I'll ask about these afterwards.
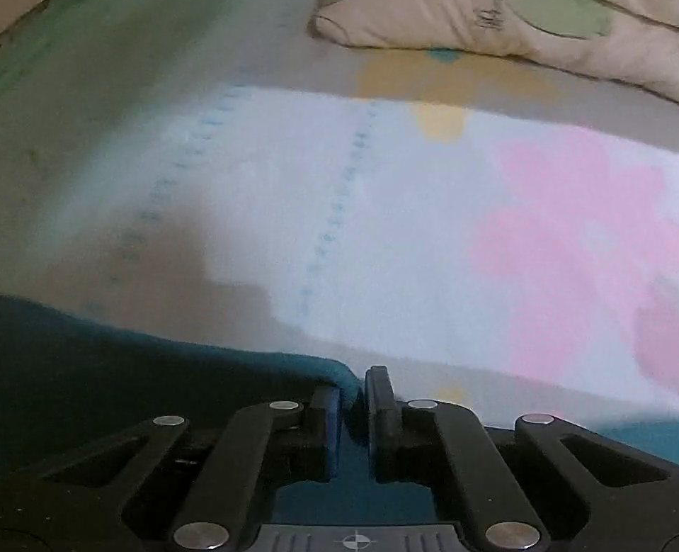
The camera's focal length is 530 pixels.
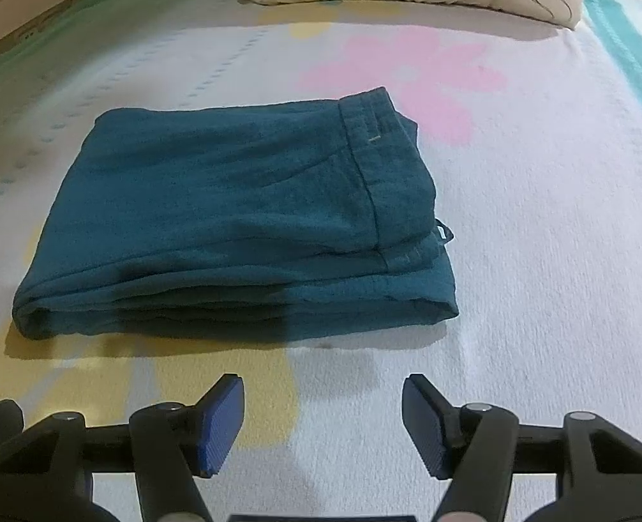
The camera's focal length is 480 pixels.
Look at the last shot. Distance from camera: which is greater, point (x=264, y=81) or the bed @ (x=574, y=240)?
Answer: Point (x=264, y=81).
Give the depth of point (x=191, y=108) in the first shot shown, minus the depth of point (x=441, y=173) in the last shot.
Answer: 9.0 centimetres.
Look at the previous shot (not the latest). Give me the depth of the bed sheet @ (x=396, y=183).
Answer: About 41.3 centimetres.
